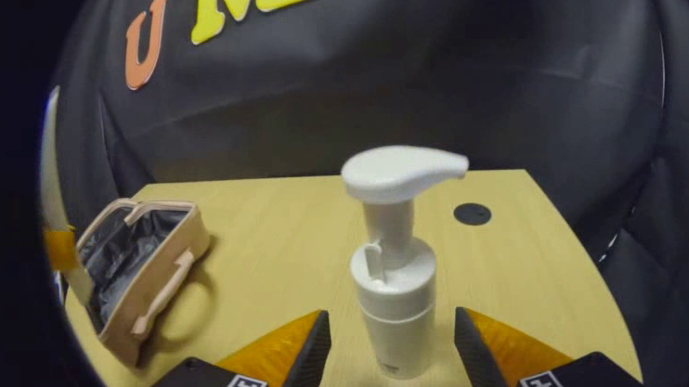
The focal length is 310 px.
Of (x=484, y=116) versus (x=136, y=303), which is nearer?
(x=136, y=303)

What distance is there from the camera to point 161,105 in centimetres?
66.2

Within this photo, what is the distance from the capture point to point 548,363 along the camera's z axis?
0.074 m

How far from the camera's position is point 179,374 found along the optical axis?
72 millimetres

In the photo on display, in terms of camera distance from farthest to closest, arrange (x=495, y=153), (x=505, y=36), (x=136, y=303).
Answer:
1. (x=495, y=153)
2. (x=505, y=36)
3. (x=136, y=303)

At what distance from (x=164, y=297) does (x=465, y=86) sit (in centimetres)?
63.8

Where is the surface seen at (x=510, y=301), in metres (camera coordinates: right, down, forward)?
(0.182, 0.136, 0.283)

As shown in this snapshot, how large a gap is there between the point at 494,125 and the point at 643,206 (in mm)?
538

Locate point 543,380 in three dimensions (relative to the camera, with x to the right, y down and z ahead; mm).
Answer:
(57, 63, 59)

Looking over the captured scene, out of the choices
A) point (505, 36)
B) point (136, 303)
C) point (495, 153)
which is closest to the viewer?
point (136, 303)

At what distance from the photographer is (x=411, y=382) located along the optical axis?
225mm

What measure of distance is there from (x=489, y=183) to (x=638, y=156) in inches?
18.03

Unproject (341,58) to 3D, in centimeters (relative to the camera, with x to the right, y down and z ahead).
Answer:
(-1.4, -29.5, 53.9)

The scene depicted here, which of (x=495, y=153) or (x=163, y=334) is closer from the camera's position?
(x=163, y=334)

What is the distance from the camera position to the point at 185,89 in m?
0.626

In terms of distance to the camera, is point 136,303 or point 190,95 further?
point 190,95

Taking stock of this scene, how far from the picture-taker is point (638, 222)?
545mm

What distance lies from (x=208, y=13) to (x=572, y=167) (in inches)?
36.09

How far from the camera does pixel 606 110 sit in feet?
1.510

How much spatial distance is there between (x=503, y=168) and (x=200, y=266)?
629mm

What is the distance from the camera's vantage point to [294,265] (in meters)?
0.410

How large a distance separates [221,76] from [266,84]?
0.117 m

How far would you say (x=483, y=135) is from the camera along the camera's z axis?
0.567 m
